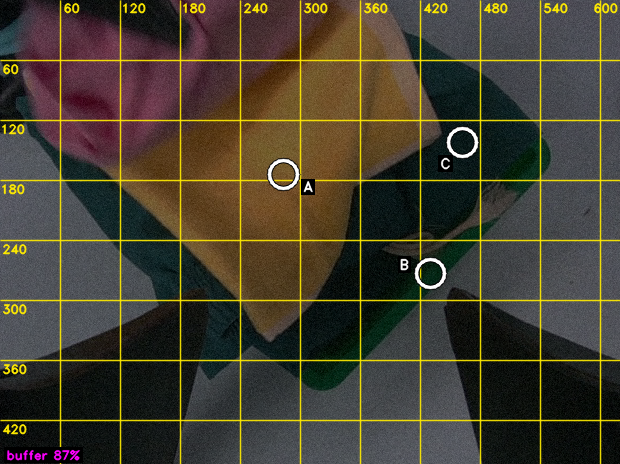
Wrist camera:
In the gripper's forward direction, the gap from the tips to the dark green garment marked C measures 17.2 cm.
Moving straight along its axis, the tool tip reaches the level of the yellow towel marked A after 14.7 cm.
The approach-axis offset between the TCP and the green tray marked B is 9.0 cm.
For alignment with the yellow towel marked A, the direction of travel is left.
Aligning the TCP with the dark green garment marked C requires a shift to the right.
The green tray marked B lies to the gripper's right.
